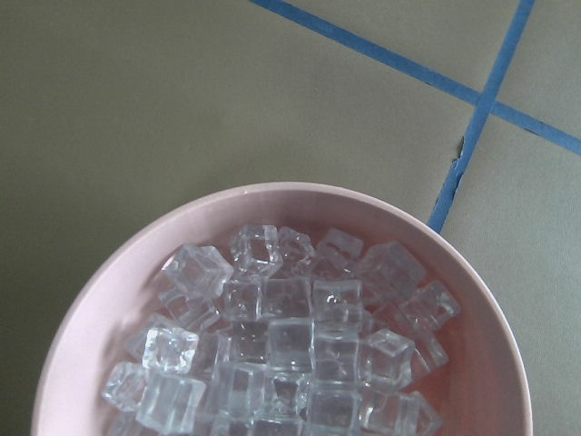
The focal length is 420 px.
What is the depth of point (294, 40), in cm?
28.4
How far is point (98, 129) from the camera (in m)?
0.272
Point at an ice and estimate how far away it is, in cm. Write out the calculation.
Position in the image: (198, 270)
Edges: (179, 249), (221, 291)
Span in pixels = sqrt((221 - 179)^2 + (291 - 249)^2) = 59 px
Real span ≈ 3.0 cm
Depth = focal length * real span / span in pixels = 420 * 3.0 / 59 = 21.4 cm
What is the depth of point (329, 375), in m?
0.206
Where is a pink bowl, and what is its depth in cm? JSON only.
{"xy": [478, 392], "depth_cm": 20.0}
